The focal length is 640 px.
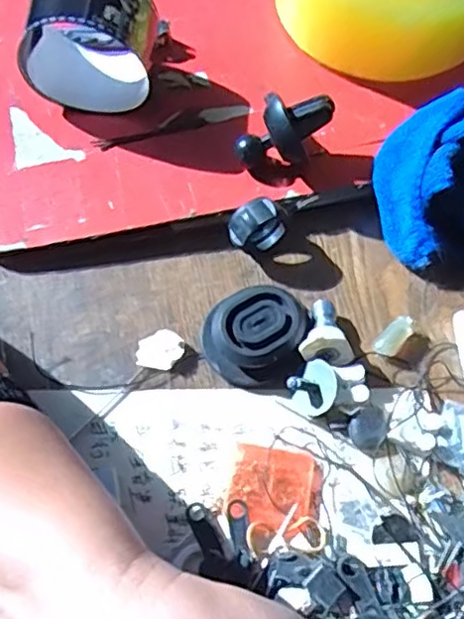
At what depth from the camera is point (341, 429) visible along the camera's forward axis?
29.0 centimetres

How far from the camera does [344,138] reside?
0.332 metres

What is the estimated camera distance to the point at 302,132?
312 mm

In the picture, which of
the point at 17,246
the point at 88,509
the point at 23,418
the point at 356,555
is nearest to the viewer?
the point at 88,509

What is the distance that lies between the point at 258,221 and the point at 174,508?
0.135 metres

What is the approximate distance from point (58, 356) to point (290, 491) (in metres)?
0.121

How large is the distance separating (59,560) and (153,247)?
6.50 inches

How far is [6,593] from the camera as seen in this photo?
0.195 metres

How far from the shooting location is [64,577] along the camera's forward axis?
188 mm

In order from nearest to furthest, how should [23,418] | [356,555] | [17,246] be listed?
[23,418] < [356,555] < [17,246]

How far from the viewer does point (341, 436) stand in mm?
291

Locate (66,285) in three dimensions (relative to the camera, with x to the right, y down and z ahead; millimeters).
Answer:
(-79, -12, 310)

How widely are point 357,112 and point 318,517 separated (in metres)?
0.203

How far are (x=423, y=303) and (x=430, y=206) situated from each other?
0.049m

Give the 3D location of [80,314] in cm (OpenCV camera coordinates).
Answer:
(-7.2, 0.3, 30.5)

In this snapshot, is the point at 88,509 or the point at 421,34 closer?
the point at 88,509

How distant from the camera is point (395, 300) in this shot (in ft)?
1.047

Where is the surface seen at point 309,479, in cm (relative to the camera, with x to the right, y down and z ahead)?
(3.4, 7.5, 28.3)

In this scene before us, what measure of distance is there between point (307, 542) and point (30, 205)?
7.91 inches

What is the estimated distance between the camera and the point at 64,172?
32.2 cm

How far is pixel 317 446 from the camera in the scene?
0.948 feet

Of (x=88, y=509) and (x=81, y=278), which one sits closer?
(x=88, y=509)
